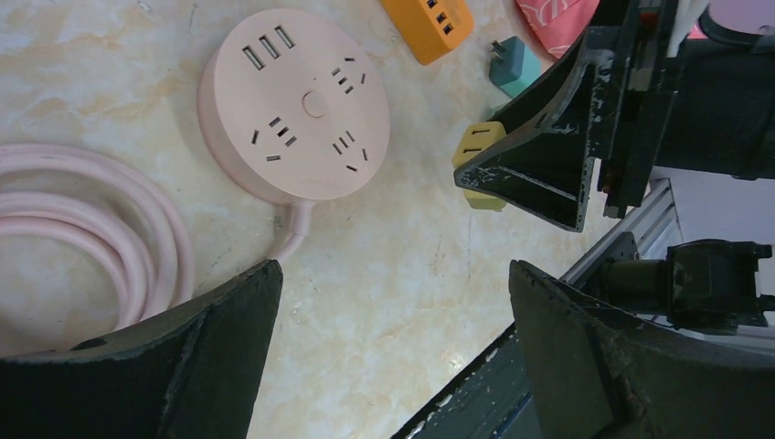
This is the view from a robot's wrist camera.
Question: Tell the distance of the fingers tips to the orange power strip at (x=434, y=22).
a. 47.5 centimeters
b. 21.6 centimeters
c. 9.8 centimeters
d. 4.5 centimeters
Answer: b. 21.6 centimeters

Question: Tell the distance of the fingers tips to the yellow plug at (x=485, y=133).
a. 14.0 centimeters
b. 53.5 centimeters
c. 27.4 centimeters
d. 104.5 centimeters
Answer: a. 14.0 centimeters

Question: Tell the distance of the fingers tips to the teal plug at (x=514, y=64).
a. 28.5 centimeters
b. 3.1 centimeters
c. 13.7 centimeters
d. 6.5 centimeters
Answer: a. 28.5 centimeters

